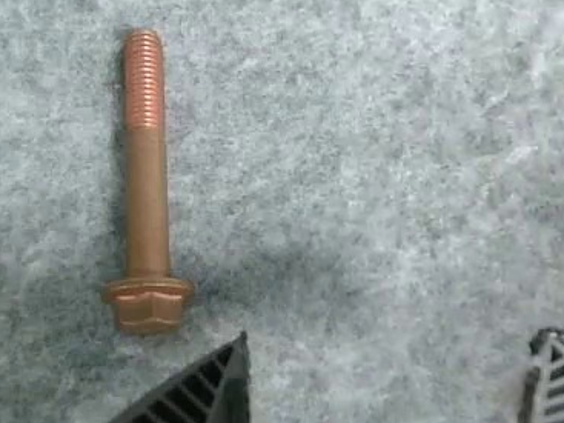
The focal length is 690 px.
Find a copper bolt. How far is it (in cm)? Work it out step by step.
Location: (148, 179)
Edges: (149, 29), (149, 333)
Span in the image = 333 - 29 = 304 px
Actual span ≈ 7.6 cm
Distance from the camera = focal length × actual span / span in the image = 690 × 7.6 / 304 = 17.2 cm
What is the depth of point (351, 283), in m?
0.172
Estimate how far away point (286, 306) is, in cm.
16.8
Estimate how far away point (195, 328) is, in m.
0.163
